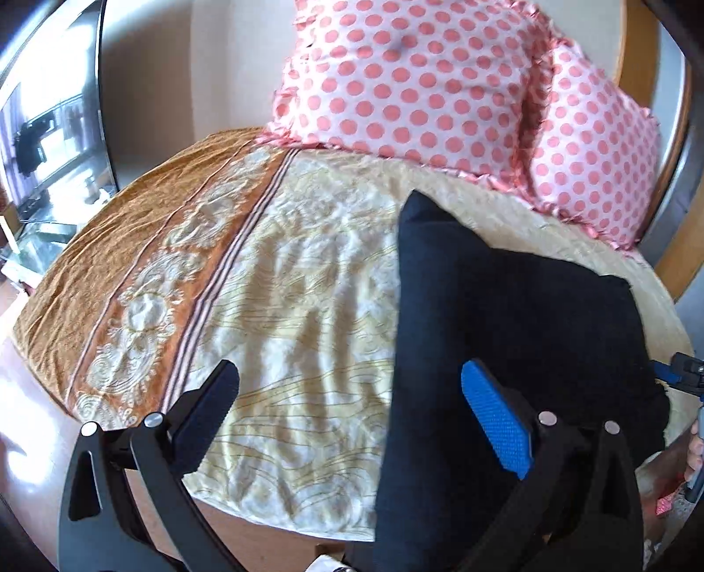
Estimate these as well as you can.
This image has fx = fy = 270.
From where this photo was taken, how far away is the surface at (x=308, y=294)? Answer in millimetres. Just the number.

200

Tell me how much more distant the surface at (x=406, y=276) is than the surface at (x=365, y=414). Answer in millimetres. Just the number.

32

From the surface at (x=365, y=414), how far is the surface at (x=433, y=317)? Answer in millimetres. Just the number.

68

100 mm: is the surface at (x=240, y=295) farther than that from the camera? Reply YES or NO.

YES

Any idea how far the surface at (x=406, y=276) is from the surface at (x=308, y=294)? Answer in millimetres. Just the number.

73

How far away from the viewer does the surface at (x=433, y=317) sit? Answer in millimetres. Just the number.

142

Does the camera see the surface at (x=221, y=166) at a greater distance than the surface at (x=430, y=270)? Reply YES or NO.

YES

